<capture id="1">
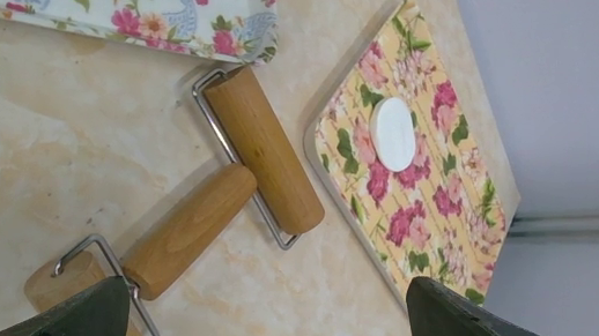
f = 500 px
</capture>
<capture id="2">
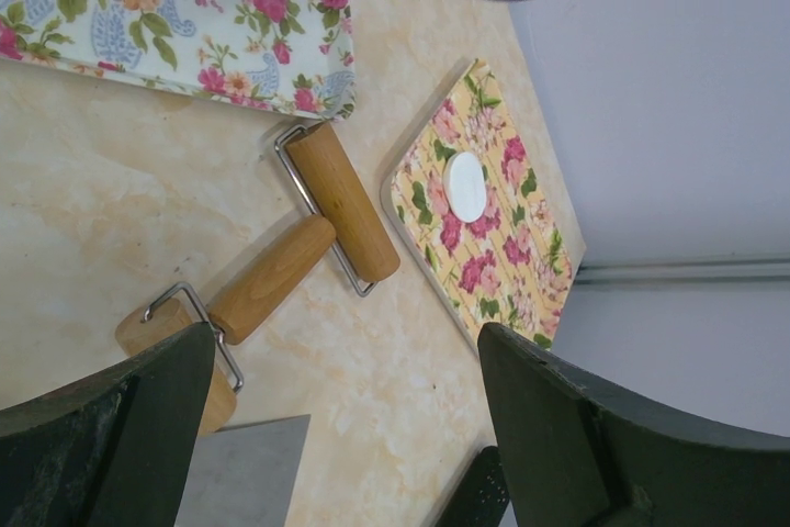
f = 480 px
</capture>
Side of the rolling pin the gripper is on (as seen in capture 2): right
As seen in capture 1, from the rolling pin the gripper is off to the right.
